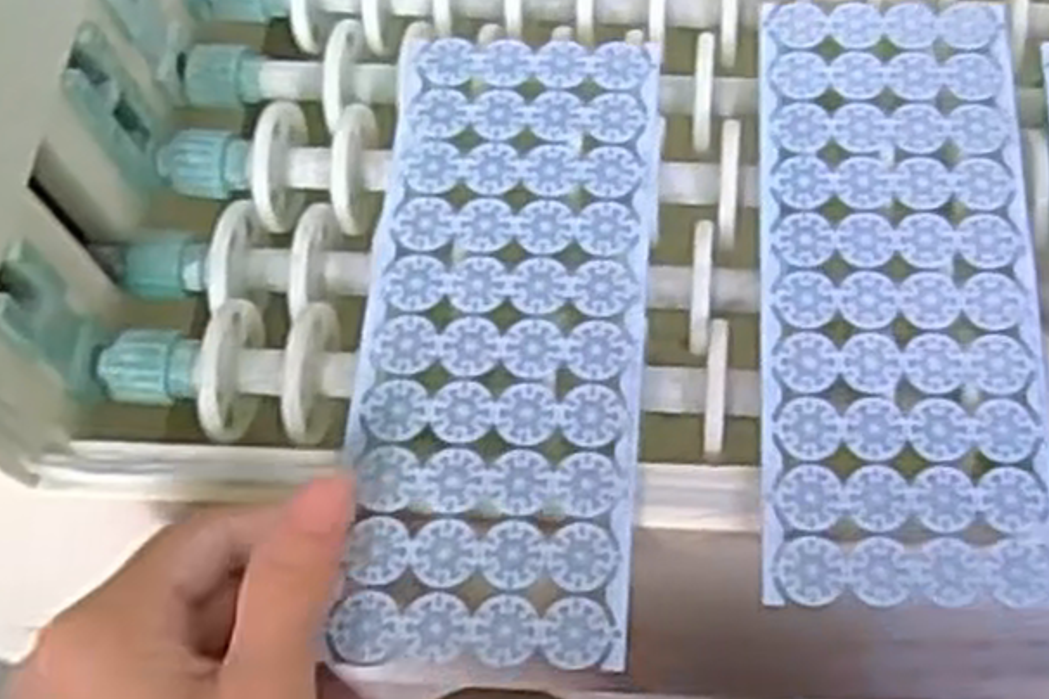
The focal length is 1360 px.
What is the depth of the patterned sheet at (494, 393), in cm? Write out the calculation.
Endpoints: (522, 41), (478, 666)
Actual size ≈ 17.9 cm
Size in the image = √((522 − 478)² + (666 − 41)²) = 627 px
Distance = focal length × actual size ÷ size in the image = 1360 × 17.9 ÷ 627 = 38.8 cm
